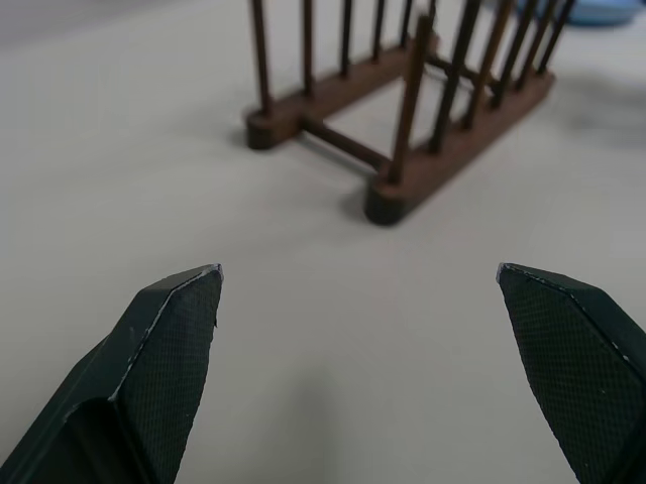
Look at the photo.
**Point to a wooden dish rack. Don't guess: give 'unknown' if it isn't shown.**
(x=403, y=131)

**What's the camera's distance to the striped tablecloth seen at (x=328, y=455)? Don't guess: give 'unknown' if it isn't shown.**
unknown

